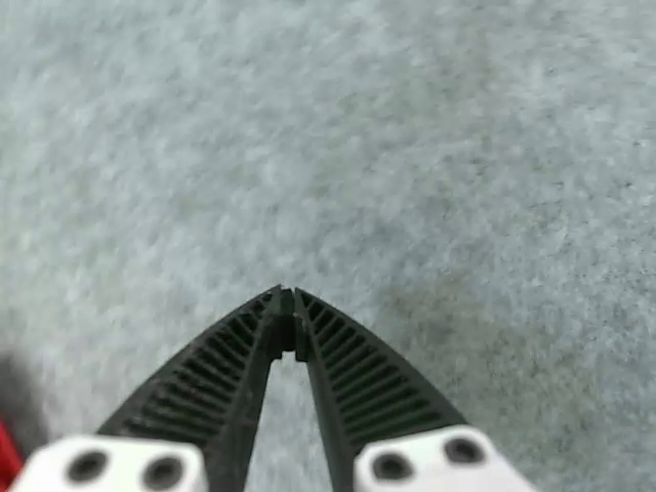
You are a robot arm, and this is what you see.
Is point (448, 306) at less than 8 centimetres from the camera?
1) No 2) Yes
1)
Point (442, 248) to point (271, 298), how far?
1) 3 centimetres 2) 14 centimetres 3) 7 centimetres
3)
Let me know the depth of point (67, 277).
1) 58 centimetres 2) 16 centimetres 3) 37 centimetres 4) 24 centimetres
2)
